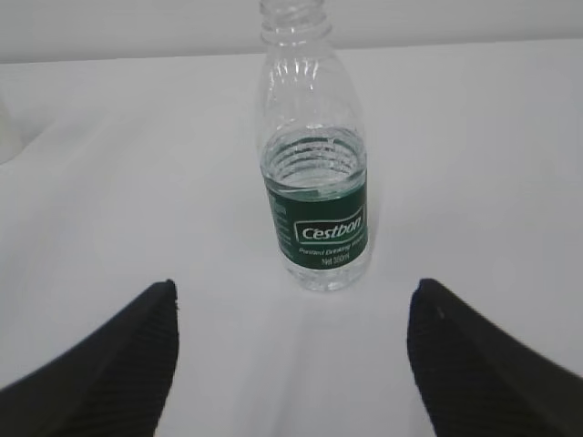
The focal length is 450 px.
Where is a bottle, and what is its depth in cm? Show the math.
Location: (311, 136)
Edges: (259, 149), (363, 137)
Apparent size = √((363 − 259)² + (149 − 137)²) = 105 px
Physical size ≈ 5.5 cm
Distance = focal length × physical size ÷ apparent size = 450 × 5.5 ÷ 105 = 23.6 cm
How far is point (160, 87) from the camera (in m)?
0.55
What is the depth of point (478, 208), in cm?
32.3
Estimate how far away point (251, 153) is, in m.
0.42
